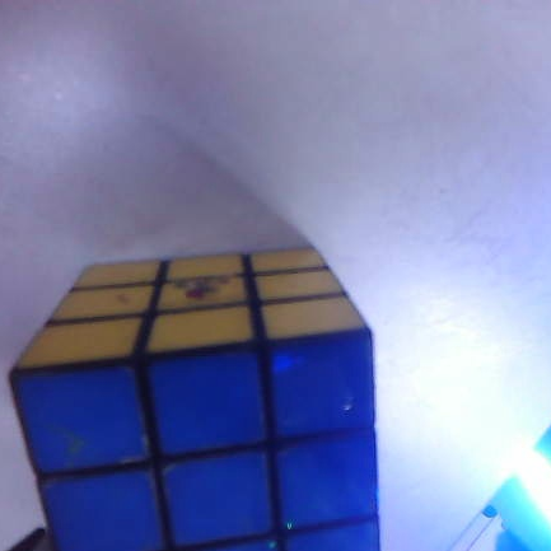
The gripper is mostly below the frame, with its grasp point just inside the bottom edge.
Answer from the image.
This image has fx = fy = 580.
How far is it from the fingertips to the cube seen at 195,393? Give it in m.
0.027
